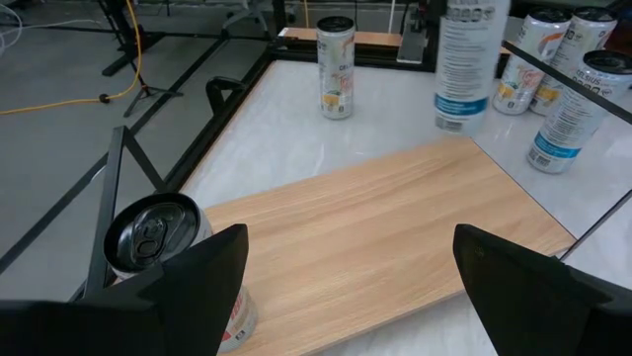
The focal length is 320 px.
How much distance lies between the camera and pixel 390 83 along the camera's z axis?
0.65 meters

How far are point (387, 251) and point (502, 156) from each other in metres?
0.28

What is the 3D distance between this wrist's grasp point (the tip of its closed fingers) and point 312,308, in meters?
0.22

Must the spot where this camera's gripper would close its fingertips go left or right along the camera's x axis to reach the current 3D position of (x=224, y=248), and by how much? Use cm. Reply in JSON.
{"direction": "left", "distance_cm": 3.5}

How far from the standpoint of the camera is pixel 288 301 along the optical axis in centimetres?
31.2

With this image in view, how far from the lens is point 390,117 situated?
57.3cm

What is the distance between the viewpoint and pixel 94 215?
1.58m

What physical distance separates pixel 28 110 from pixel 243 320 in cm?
292.3

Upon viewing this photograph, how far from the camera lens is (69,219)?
5.167 ft

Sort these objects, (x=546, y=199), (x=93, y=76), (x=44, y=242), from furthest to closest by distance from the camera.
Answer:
(x=93, y=76), (x=44, y=242), (x=546, y=199)

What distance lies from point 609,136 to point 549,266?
605mm

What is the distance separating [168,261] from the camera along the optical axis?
7.6cm

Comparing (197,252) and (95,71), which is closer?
(197,252)

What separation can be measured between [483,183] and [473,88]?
125mm

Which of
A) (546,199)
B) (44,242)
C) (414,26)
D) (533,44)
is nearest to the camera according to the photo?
(546,199)

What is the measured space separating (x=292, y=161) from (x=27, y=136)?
244.3cm

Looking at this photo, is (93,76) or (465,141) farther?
(93,76)

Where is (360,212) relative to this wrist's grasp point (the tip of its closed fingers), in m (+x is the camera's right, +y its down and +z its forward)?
(0.039, 0.017, 0.268)

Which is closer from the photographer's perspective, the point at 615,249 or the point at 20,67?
the point at 615,249

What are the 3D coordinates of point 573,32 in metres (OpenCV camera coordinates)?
(0.368, -0.216, 0.457)

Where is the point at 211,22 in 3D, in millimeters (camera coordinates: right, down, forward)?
(-1077, -1602, 3195)

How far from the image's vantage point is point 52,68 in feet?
8.87

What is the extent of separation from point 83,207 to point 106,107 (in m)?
0.96

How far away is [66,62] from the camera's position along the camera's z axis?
276.0 cm

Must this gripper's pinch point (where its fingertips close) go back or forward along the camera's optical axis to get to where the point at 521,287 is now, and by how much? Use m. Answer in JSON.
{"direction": "back", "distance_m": 0.035}

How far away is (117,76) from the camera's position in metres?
2.54

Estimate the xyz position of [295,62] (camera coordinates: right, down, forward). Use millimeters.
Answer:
(-52, -269, 724)
